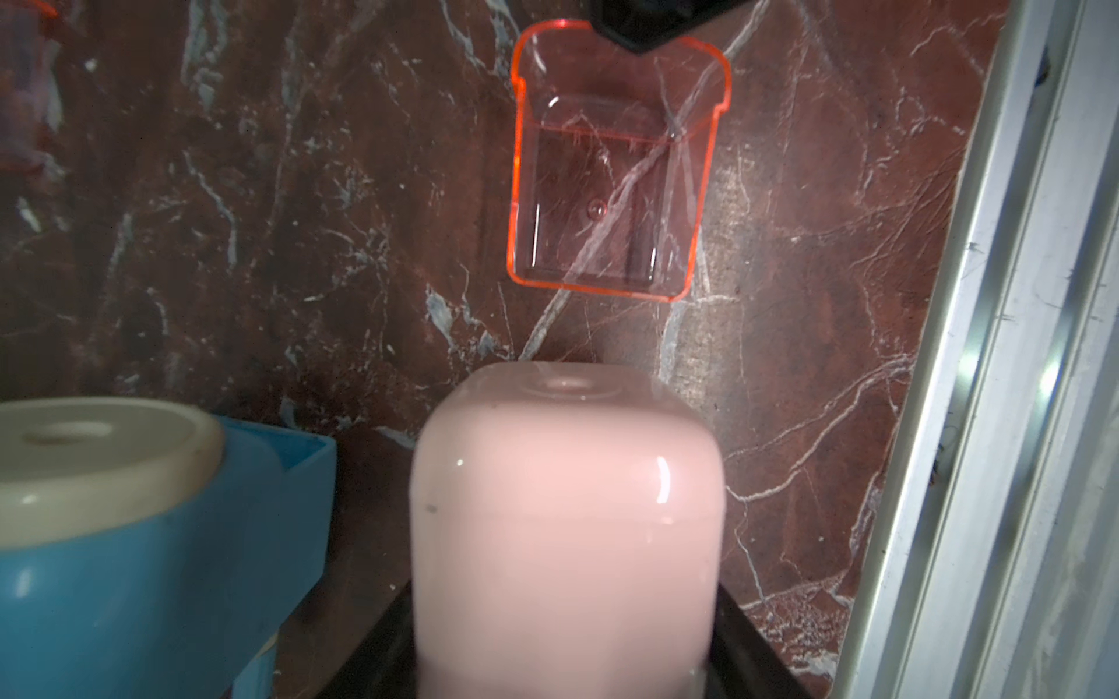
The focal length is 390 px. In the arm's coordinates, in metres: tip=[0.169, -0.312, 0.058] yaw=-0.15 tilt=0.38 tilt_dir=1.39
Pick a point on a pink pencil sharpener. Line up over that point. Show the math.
Pink pencil sharpener: at (566, 533)
Where the gripper would land: (557, 481)
Offset right in the picture ≈ 0.001 m
Offset up in the picture ≈ 0.026 m (as if seen from straight overhead; perspective puts the point's pixel below the landing spot)
Picture right, in the arm's axes = (cos(yaw), sin(yaw)) = (cos(-0.15), sin(-0.15)) = (0.989, -0.149)
Picture up, in the arm's axes = (-sin(yaw), cos(yaw)) = (0.149, 0.989)
Move = offset right × picture right + offset up × picture up = 0.001 × (0.989, -0.149) + 0.026 × (0.149, 0.989) = (0.005, 0.026) m
New position = tip + move = (0.169, -0.312) + (0.005, 0.026) = (0.174, -0.286) m
Length of the move = √(0.005² + 0.026²) = 0.026 m
Already lined up (within 0.02 m)? 0.026 ≥ 0.02, so no
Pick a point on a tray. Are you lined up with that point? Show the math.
Tray: at (612, 182)
Where the gripper would land: (557, 481)
Offset right in the picture ≈ 0.019 m
Offset up in the picture ≈ 0.099 m
Picture right, in the arm's axes = (cos(yaw), sin(yaw)) = (cos(-0.15), sin(-0.15)) = (0.989, -0.149)
Picture up, in the arm's axes = (-sin(yaw), cos(yaw)) = (0.149, 0.989)
Move = offset right × picture right + offset up × picture up = 0.019 × (0.989, -0.149) + 0.099 × (0.149, 0.989) = (0.034, 0.095) m
New position = tip + move = (0.169, -0.312) + (0.034, 0.095) = (0.203, -0.217) m
Length of the move = √(0.034² + 0.095²) = 0.101 m
Lined up (within 0.02 m)? 0.101 ≥ 0.02, so no
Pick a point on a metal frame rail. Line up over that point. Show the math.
Metal frame rail: at (998, 423)
Where the gripper would land: (557, 481)
Offset right in the picture ≈ 0.161 m
Offset up in the picture ≈ 0.020 m
Picture right, in the arm's axes = (cos(yaw), sin(yaw)) = (cos(-0.15), sin(-0.15)) = (0.989, -0.149)
Picture up, in the arm's axes = (-sin(yaw), cos(yaw)) = (0.149, 0.989)
Move = offset right × picture right + offset up × picture up = 0.161 × (0.989, -0.149) + 0.020 × (0.149, 0.989) = (0.162, -0.004) m
New position = tip + move = (0.169, -0.312) + (0.162, -0.004) = (0.331, -0.316) m
Length of the move = √(0.162² + (-0.004)²) = 0.162 m
Already lined up (within 0.02 m)? 0.162 ≥ 0.02, so no
